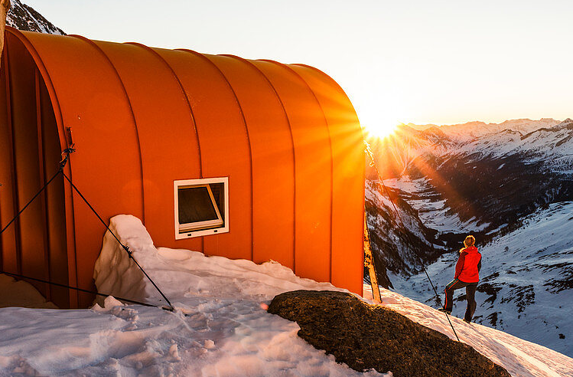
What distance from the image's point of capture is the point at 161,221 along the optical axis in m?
7.51

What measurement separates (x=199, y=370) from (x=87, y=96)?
14.8ft

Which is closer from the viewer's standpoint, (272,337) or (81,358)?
(81,358)

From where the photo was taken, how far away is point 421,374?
5.05 meters

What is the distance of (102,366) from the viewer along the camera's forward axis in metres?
4.13

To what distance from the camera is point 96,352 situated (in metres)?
4.40

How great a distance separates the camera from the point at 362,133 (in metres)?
10.8

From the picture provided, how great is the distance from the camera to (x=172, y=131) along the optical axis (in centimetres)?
765

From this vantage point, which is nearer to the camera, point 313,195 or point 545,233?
point 313,195

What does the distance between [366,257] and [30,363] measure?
825 cm

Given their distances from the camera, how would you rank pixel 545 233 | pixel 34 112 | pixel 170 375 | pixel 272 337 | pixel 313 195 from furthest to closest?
1. pixel 545 233
2. pixel 313 195
3. pixel 34 112
4. pixel 272 337
5. pixel 170 375

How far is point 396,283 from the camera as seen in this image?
4995 centimetres

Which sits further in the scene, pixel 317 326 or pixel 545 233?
pixel 545 233

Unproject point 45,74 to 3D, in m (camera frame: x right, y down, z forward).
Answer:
(-3.27, -1.53, 7.00)

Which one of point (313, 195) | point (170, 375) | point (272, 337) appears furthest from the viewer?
point (313, 195)

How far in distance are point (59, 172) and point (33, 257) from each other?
1.80 metres

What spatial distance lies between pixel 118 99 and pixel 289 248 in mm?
3889

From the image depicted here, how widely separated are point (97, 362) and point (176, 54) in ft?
20.3

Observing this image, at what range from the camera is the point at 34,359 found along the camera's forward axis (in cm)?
403

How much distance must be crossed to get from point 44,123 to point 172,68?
2202mm

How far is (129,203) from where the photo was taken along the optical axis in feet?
23.8

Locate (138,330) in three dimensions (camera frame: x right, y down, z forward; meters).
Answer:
(-1.49, 1.44, 4.92)

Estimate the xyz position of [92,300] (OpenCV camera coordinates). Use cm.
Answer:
(-267, 156, 683)
